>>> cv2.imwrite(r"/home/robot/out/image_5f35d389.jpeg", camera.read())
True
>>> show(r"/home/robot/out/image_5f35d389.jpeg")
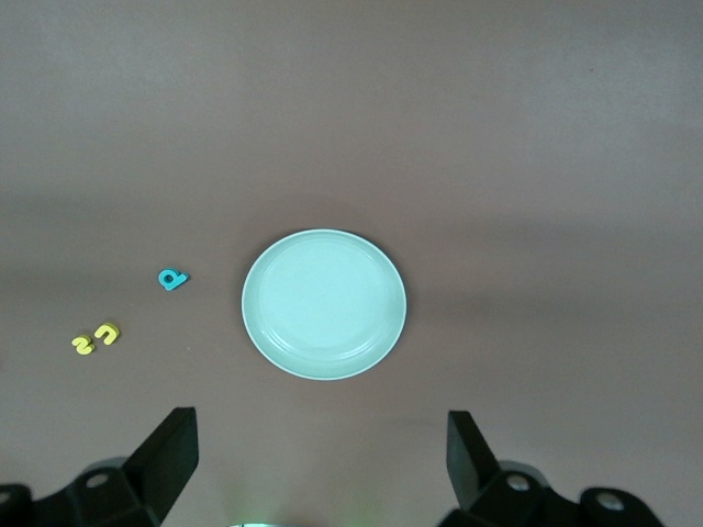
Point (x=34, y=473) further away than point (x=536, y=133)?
Yep
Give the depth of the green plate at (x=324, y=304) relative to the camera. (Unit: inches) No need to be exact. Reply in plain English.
It's roughly 21 inches from the lens.
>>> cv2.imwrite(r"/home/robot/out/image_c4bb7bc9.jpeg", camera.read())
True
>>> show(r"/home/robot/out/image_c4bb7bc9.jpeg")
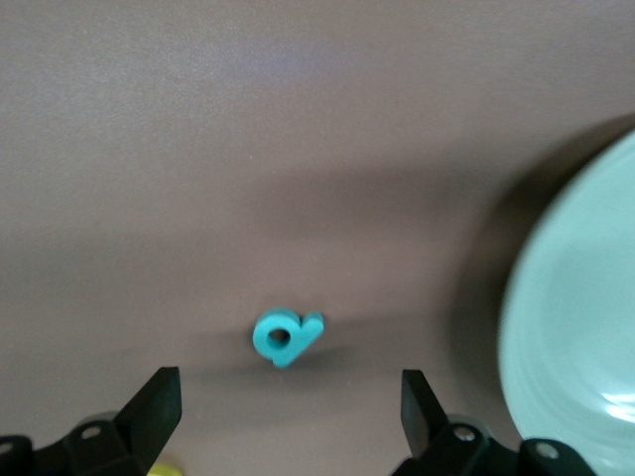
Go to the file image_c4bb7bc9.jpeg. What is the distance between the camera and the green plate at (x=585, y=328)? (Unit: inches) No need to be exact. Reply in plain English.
Maybe 7 inches.
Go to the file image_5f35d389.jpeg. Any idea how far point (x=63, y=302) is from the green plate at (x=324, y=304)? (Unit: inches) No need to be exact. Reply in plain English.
They're about 13 inches apart.
